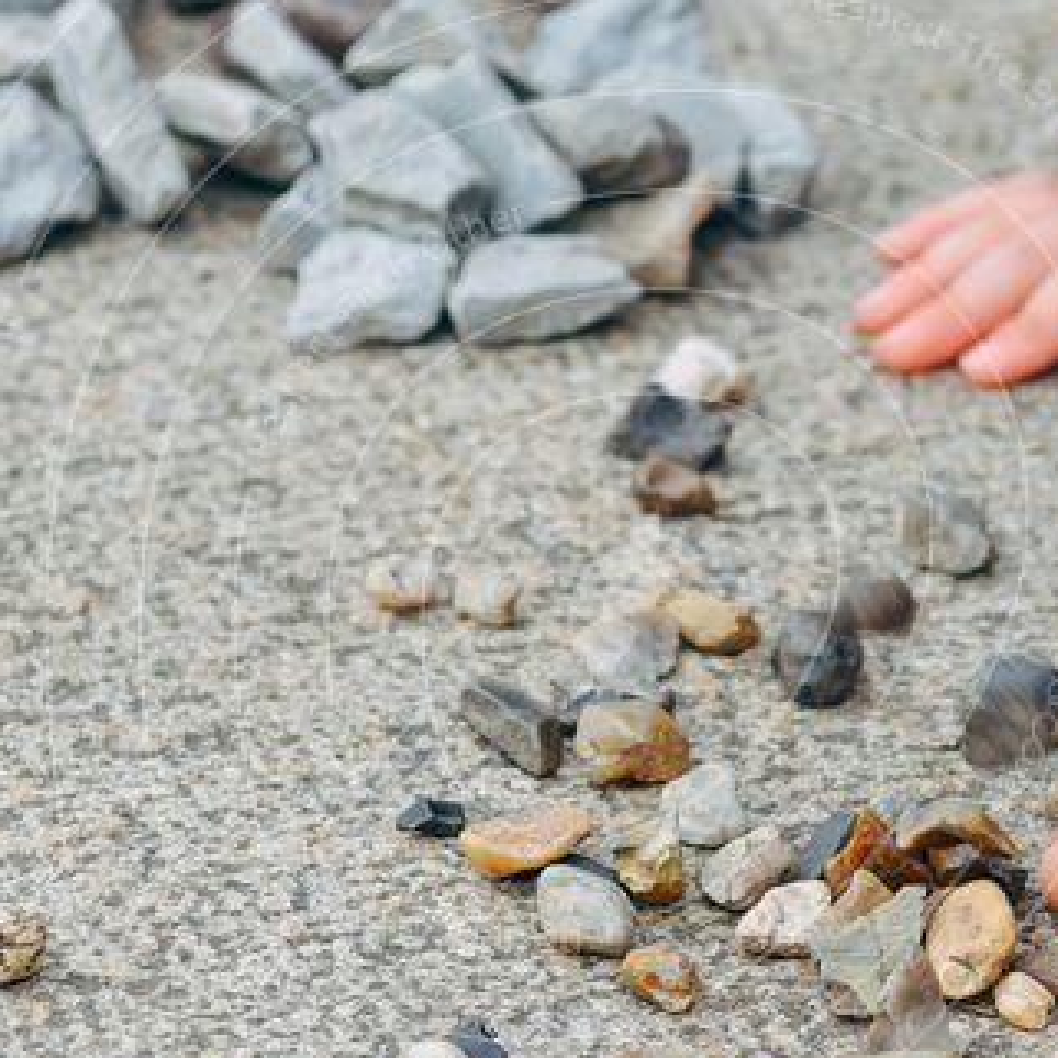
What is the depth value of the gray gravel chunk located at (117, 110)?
About 97.6 centimetres.
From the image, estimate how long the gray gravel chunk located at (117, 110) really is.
About 5.2 centimetres.
